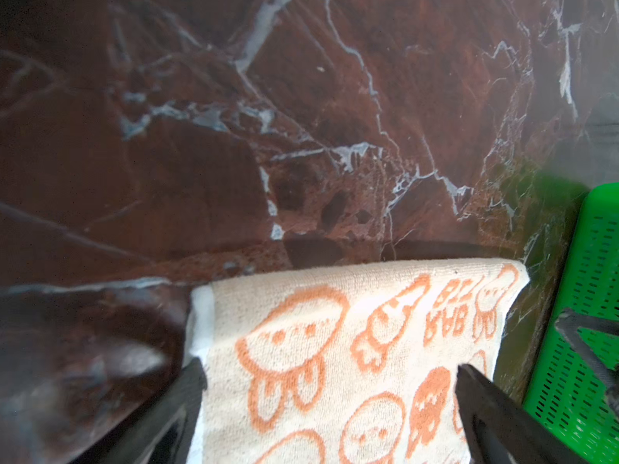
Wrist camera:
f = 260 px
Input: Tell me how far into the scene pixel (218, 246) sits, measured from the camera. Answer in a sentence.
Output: I'd estimate 0.097 m.
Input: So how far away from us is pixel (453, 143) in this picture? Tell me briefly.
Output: Depth: 0.150 m.
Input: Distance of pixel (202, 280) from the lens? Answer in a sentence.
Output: It's about 0.097 m away.
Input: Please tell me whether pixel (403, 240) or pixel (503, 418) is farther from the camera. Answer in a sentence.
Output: Pixel (403, 240) is farther.
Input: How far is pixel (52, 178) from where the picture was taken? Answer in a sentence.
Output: That's 0.074 m.
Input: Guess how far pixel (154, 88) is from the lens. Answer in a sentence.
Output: I'd say 0.080 m.
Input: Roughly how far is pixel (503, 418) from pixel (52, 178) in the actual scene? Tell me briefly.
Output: Straight line: 0.133 m.
